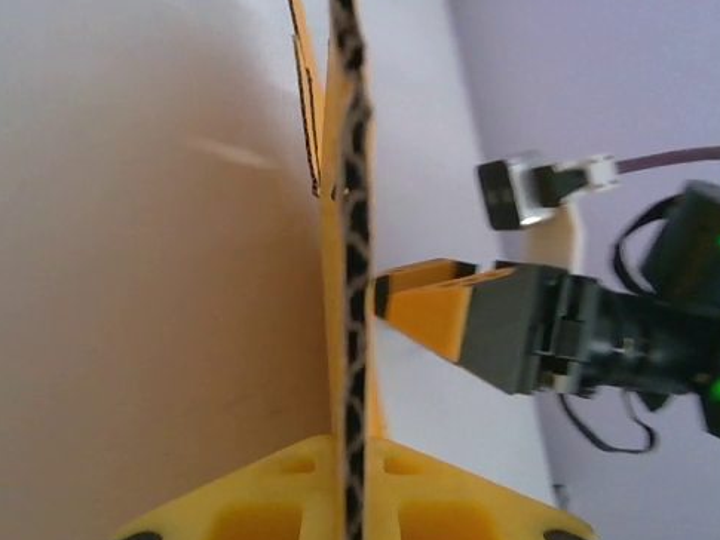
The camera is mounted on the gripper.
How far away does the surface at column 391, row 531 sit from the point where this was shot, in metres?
0.065 metres

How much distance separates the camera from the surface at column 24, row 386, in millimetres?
166 millimetres

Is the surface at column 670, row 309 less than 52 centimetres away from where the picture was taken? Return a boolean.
True

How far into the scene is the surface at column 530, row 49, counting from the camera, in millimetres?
705 millimetres

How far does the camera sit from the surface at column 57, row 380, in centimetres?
17.5 centimetres

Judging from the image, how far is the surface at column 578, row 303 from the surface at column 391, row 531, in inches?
9.0 inches

